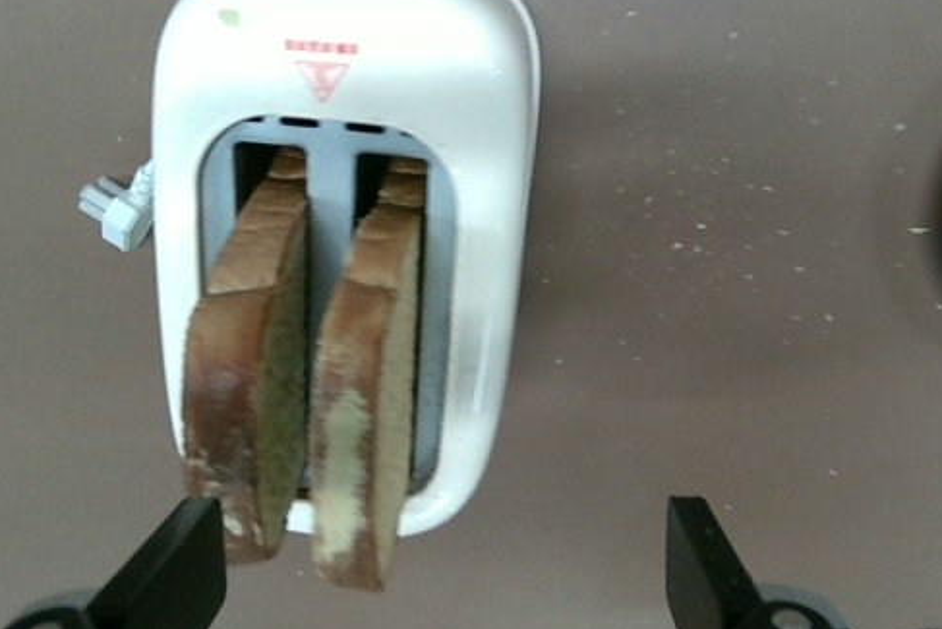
Query: Could you estimate how far the slice at (x=246, y=351) is from the fingertips of the gripper? Use a full sentence.
Result: Right now, the slice at (x=246, y=351) is 7.3 cm from the gripper tips.
